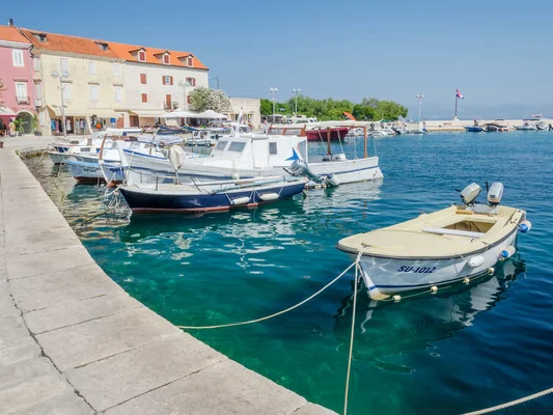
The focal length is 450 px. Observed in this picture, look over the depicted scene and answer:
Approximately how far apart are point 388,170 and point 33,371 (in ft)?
91.1

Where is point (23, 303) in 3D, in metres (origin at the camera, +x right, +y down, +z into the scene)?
(-3.34, 1.27, 5.88)

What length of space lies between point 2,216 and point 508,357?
11292 millimetres

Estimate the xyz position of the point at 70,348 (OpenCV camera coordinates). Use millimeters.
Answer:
(-2201, 1499, 4759)

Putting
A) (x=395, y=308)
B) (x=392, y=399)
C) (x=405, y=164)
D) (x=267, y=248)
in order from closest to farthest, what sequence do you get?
(x=392, y=399)
(x=395, y=308)
(x=267, y=248)
(x=405, y=164)

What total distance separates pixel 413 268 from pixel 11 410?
246 inches

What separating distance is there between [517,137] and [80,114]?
6889 centimetres

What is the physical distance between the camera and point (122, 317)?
5.48 m

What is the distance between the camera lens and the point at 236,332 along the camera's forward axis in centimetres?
708

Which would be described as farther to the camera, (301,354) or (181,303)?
(181,303)

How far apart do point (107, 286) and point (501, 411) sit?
17.6 feet

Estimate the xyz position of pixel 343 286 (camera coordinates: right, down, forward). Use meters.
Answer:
(1.34, 1.59, 9.06)

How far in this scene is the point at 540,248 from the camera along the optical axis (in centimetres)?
1180

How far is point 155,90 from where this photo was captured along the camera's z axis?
59.4 metres

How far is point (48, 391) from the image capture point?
13.1 feet

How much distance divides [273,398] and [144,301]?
4.96 metres

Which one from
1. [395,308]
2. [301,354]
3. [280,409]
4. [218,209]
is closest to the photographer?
[280,409]

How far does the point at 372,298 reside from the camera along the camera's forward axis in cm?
810

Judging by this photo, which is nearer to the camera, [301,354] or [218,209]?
[301,354]

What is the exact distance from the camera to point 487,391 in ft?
18.8

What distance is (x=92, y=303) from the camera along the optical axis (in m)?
5.92

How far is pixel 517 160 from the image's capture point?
35921 mm

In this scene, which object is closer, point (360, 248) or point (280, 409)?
point (280, 409)
